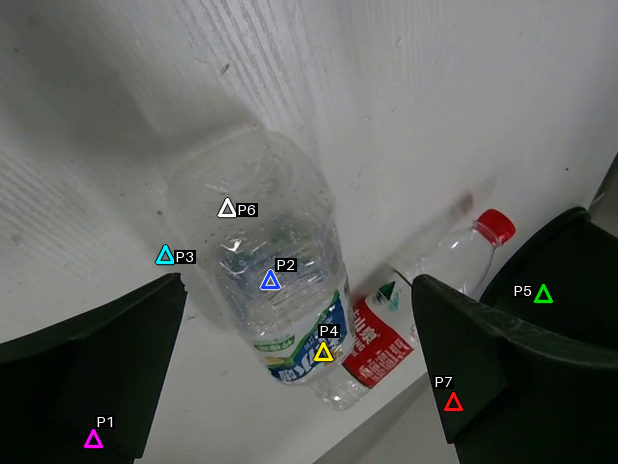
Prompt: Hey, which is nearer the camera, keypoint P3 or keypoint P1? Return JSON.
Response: {"result": "keypoint P1"}

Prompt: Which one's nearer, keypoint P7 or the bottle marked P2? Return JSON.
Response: {"result": "keypoint P7"}

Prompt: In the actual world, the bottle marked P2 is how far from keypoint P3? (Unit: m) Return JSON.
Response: {"result_m": 0.061}

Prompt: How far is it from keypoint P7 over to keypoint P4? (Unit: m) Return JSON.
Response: {"result_m": 0.118}

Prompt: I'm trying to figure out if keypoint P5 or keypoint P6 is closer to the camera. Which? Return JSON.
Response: {"result": "keypoint P6"}

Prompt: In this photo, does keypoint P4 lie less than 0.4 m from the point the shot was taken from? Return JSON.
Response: {"result": true}

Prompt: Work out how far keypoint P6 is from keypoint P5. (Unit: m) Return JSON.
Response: {"result_m": 0.490}

